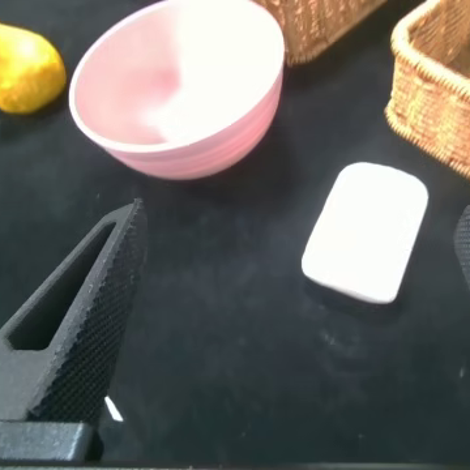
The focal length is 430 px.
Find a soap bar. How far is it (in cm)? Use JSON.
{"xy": [355, 259], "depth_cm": 25.2}
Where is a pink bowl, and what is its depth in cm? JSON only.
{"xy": [175, 89], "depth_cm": 34.7}
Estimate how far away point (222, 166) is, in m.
0.290
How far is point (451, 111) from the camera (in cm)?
25.9
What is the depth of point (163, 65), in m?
0.338
